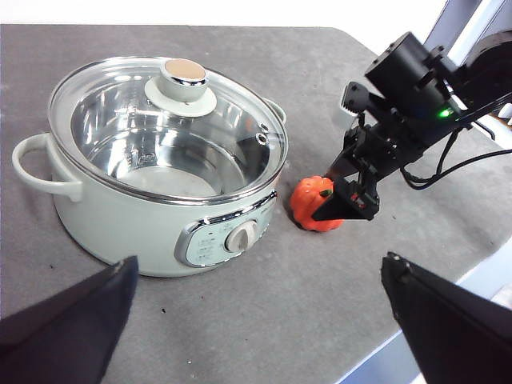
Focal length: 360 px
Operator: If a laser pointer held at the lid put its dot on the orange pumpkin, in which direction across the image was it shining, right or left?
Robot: right
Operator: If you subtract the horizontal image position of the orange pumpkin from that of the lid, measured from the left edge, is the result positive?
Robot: no
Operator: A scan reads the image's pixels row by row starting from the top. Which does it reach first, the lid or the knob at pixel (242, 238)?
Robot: the lid
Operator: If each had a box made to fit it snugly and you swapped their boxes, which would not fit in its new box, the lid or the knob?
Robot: the lid
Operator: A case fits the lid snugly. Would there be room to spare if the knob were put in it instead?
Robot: yes
